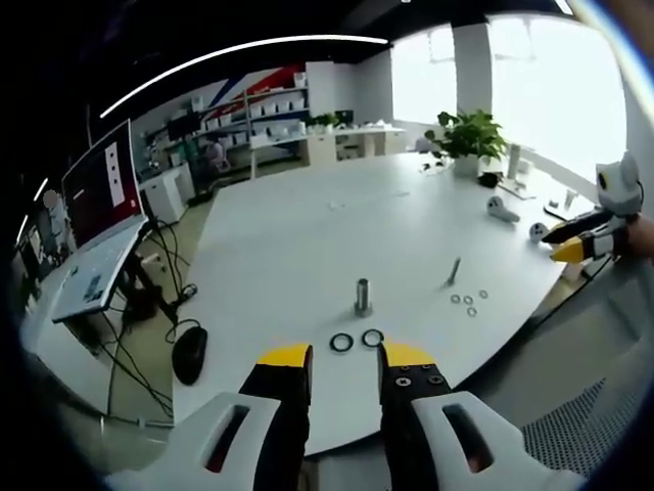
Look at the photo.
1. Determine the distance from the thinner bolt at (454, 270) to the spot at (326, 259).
Roughly 26.5 cm.
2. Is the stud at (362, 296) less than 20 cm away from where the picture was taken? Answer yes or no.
no
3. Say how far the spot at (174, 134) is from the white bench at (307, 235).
Approximately 441.1 cm.
